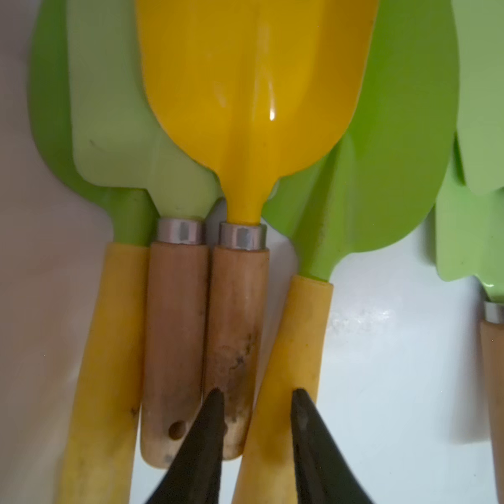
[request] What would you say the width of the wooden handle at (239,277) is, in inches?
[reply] Probably around 0.7 in.
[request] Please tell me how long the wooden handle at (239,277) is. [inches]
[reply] 2.9 in end to end.
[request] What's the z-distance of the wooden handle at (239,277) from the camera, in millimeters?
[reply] That's 96 mm.
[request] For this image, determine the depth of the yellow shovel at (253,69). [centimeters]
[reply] Maybe 8.5 cm.
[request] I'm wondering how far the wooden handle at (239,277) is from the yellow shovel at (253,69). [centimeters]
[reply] 6.1 cm
